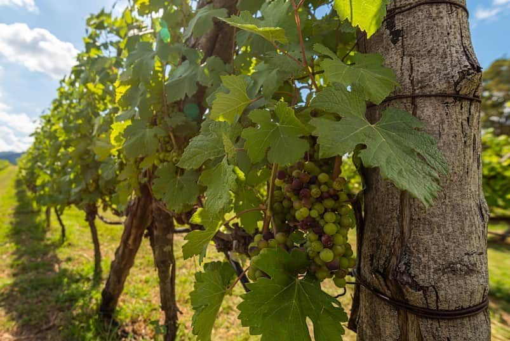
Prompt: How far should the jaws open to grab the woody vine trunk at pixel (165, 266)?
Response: About 6.4 centimeters

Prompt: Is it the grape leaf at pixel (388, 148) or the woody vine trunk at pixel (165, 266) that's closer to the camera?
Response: The grape leaf

